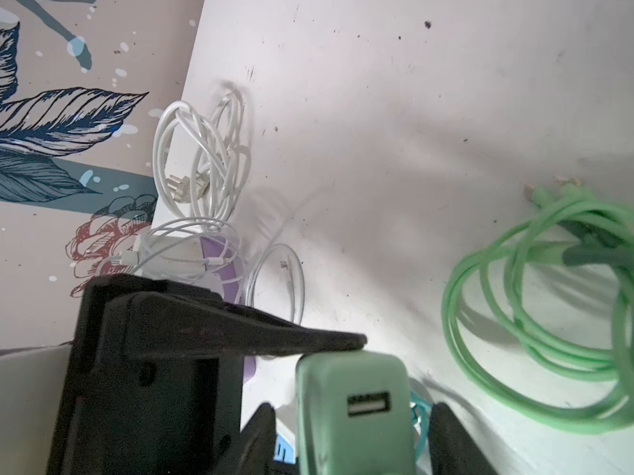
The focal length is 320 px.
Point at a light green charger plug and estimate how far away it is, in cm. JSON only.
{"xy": [355, 440], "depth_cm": 8.3}
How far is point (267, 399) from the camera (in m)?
0.298
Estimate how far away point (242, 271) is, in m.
0.349
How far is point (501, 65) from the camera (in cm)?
17.8
